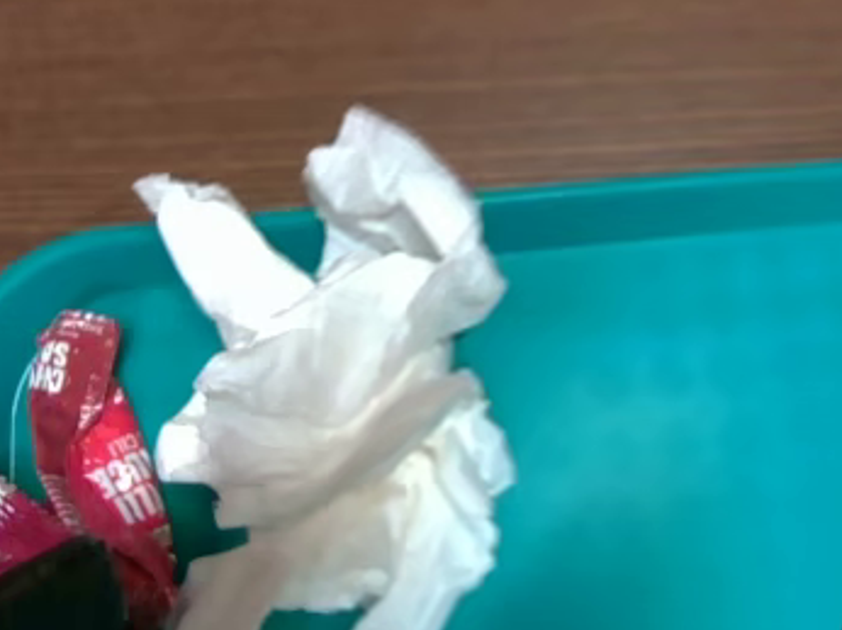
Query: The teal tray @ (772, 351) sits toward which compass direction, east or west, if this photo was taken with the camera level and looking south?
Result: west
Query: Relative to the teal tray @ (772, 351), is the camera's pointing error a leftward one?
Result: yes
